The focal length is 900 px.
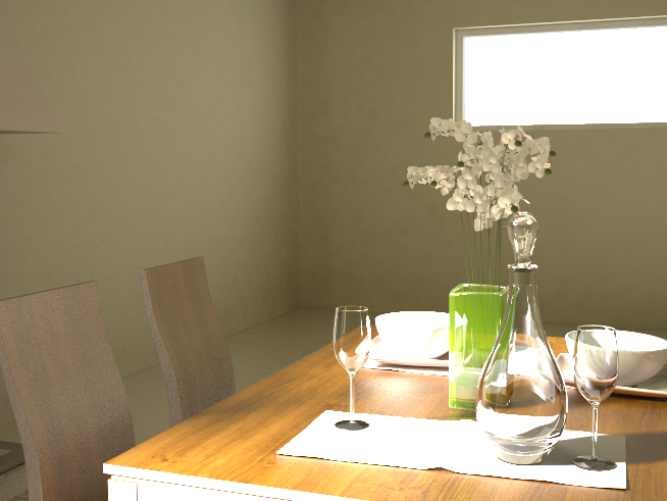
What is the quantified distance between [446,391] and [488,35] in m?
5.75

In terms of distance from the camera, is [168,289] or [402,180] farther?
[402,180]

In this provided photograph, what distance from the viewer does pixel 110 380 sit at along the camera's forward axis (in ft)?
7.19

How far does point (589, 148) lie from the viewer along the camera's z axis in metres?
7.04

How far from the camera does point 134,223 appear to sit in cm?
552

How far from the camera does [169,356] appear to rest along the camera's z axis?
8.06 feet

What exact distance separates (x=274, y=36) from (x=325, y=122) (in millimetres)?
887

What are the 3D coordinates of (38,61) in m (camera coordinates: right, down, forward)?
(-1.53, -0.98, 4.63)

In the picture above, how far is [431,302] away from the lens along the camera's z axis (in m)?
7.61

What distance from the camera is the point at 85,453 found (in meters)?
2.05

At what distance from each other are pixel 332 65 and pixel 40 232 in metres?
3.70

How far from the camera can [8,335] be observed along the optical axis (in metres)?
1.92

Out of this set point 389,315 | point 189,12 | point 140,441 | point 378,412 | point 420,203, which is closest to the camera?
point 378,412

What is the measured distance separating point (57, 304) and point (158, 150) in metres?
3.77

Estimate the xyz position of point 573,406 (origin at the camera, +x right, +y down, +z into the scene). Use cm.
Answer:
(51, 33, 193)

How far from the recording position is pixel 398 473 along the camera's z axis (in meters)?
1.52

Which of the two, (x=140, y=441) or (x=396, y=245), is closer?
(x=140, y=441)

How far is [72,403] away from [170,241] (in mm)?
3937

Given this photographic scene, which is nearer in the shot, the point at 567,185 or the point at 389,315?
the point at 389,315

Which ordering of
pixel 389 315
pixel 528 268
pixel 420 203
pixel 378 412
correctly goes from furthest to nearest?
pixel 420 203 > pixel 389 315 > pixel 378 412 > pixel 528 268

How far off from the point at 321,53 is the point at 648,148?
2.79 meters

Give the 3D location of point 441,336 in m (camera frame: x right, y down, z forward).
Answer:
(0.26, 0.21, 2.24)

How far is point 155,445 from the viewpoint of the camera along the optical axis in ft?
5.48
